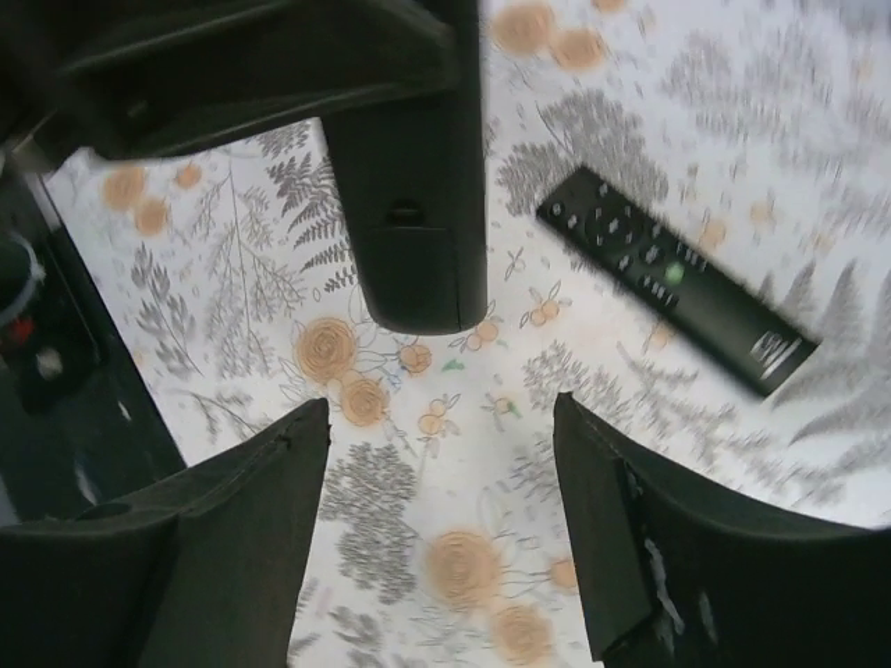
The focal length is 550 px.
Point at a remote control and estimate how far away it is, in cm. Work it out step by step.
Position in the image: (749, 340)
Edge pixels: (555, 188), (791, 372)
Size in the image = √((791 − 555)² + (372 − 188)²) = 299 px
Real size ≈ 14.8 cm
Depth = focal length × real size / size in the image = 550 × 14.8 / 299 = 27.2 cm
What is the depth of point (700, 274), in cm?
27.1
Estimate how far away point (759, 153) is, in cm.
29.0
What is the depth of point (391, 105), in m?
0.135
